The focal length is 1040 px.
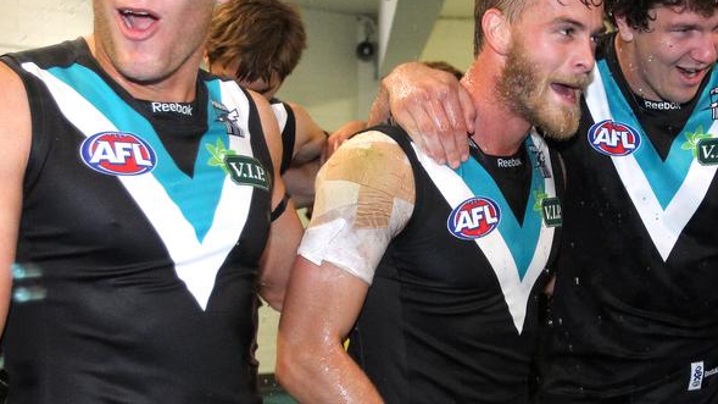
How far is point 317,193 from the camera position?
8.24 feet

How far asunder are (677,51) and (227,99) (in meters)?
1.47

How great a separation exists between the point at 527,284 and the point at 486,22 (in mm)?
731

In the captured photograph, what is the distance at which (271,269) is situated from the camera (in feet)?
8.12

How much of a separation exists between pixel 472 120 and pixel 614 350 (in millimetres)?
840

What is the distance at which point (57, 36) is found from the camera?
21.8 feet

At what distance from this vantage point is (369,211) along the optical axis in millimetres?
2439

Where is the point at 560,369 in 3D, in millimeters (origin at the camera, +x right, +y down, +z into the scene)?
(611, 508, 3104)

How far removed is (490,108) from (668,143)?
0.64 meters

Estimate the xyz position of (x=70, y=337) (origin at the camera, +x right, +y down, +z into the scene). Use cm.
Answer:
(-49, 23, 184)

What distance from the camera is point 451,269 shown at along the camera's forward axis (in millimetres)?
2525

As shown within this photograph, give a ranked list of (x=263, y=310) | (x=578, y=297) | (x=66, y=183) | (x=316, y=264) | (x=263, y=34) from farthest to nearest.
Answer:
(x=263, y=310) > (x=263, y=34) > (x=578, y=297) > (x=316, y=264) > (x=66, y=183)

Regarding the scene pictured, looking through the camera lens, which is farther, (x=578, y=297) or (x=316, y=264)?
(x=578, y=297)

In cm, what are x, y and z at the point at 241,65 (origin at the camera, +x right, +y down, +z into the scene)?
(-45, -54, 419)

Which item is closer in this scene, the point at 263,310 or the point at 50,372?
the point at 50,372

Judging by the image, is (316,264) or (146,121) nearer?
(146,121)

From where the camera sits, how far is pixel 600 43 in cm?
308

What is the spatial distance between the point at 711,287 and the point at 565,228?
47cm

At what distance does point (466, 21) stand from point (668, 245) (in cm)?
654

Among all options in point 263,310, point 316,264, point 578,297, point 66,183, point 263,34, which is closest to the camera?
point 66,183

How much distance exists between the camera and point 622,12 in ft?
10.4

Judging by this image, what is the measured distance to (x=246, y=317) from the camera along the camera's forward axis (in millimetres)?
2041

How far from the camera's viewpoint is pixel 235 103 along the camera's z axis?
7.26 ft
